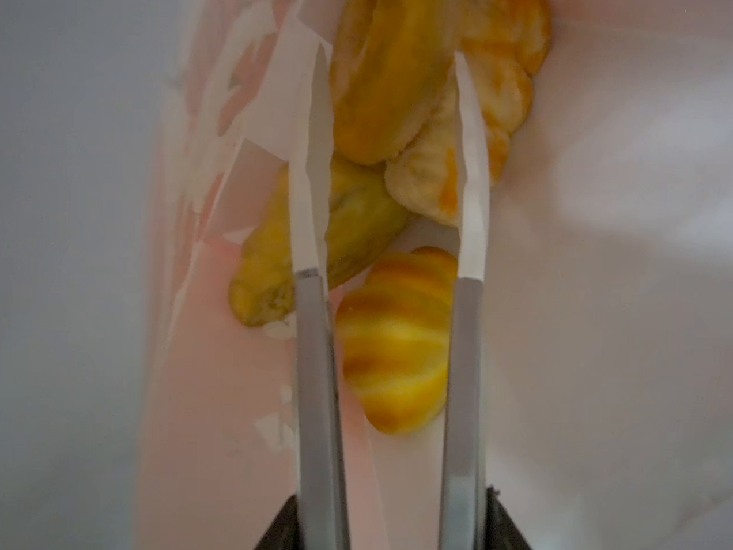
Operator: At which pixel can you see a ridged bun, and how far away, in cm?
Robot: x=395, y=344, 16.4cm
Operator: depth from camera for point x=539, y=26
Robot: roughly 17.1cm
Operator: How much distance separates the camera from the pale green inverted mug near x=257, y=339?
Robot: I can't find the pale green inverted mug in this picture.
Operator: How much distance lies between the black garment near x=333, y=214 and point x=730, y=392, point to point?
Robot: I don't see any black garment in this image.
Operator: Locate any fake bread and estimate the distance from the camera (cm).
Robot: x=427, y=183, 16.5cm
